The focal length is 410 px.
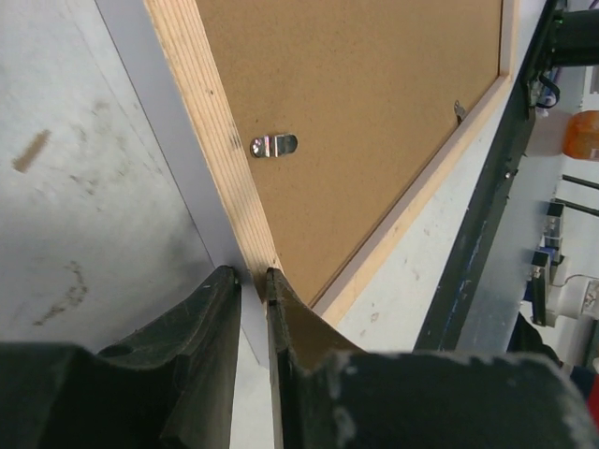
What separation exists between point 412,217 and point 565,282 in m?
1.008

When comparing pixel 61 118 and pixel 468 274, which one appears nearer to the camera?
pixel 61 118

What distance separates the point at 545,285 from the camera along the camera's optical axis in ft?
3.115

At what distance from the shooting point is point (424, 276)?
0.354m

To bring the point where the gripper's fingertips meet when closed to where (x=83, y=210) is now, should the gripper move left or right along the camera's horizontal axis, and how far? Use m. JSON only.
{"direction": "left", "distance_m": 0.042}

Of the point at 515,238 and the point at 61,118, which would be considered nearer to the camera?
the point at 61,118

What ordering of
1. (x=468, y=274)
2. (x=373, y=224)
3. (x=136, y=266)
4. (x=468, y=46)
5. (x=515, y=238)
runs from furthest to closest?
(x=515, y=238) → (x=468, y=274) → (x=468, y=46) → (x=373, y=224) → (x=136, y=266)

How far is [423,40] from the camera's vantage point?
0.857 feet

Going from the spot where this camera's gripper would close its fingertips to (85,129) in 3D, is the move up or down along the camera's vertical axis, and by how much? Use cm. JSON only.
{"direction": "up", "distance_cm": 4.4}

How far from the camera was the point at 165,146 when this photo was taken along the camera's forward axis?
0.404ft

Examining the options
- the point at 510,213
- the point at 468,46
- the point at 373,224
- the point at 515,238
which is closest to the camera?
the point at 373,224

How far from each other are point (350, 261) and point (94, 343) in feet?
0.478

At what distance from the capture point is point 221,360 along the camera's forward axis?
0.101 metres

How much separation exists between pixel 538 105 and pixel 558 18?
0.098 metres

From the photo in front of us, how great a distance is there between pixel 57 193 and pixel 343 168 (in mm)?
140

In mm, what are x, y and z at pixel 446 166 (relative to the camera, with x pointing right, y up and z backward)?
(109, 43, -311)

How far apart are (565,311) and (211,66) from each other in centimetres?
120.8

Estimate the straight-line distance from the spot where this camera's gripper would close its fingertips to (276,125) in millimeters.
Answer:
62

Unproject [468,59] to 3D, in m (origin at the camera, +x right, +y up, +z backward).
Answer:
(0.133, 0.131, -0.332)

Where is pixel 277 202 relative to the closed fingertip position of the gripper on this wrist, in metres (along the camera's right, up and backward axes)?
(0.009, 0.028, -0.024)

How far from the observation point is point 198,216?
138 millimetres

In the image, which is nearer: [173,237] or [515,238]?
[173,237]

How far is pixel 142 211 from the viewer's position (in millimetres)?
123

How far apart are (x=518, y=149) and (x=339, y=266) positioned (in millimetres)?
419

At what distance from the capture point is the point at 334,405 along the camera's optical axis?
0.030 m

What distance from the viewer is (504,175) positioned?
0.506 metres

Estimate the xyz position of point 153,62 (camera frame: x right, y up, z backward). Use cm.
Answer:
(-3.9, 4.4, -10.6)
